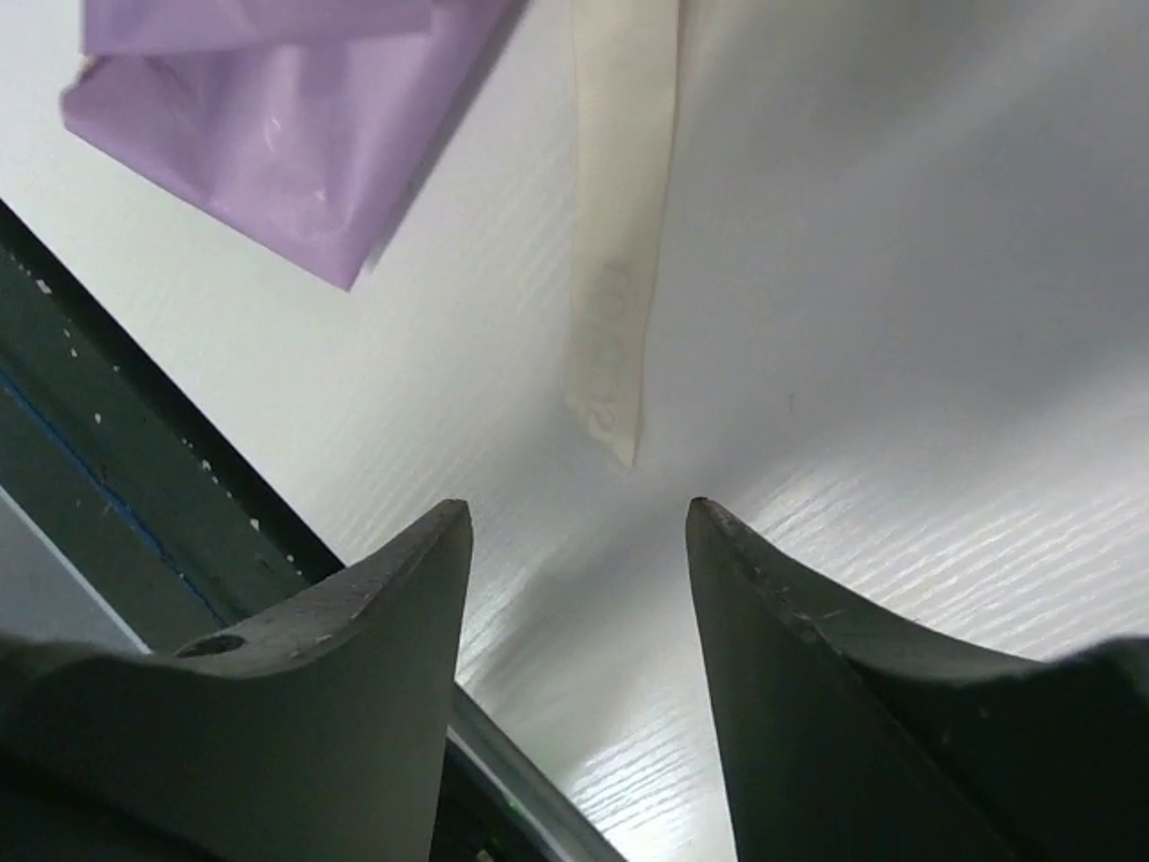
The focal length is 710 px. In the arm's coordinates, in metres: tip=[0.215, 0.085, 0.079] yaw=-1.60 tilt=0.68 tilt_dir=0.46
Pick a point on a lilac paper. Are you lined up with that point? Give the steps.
Lilac paper: pixel (297, 142)
Going straight down, the gripper lands at: (668, 407)
Gap right in the image ≈ -0.096 m
Gap up in the image ≈ 0.075 m
Image right, in the arm's axes = (cos(yaw), sin(yaw)) = (cos(-1.60), sin(-1.60)) = (-0.029, -1.000)
Image up, in the arm's axes = (-sin(yaw), cos(yaw)) = (1.000, -0.029)
Move = gap right × image right + gap up × image up = -0.096 × (-0.029, -1.000) + 0.075 × (1.000, -0.029) = (0.078, 0.094) m
New position = tip + move = (0.215, 0.085) + (0.078, 0.094) = (0.293, 0.179) m
Distance to move = √(0.078² + 0.094²) = 0.122 m
Lined up (within 0.02 m)? 0.122 ≥ 0.02, so no
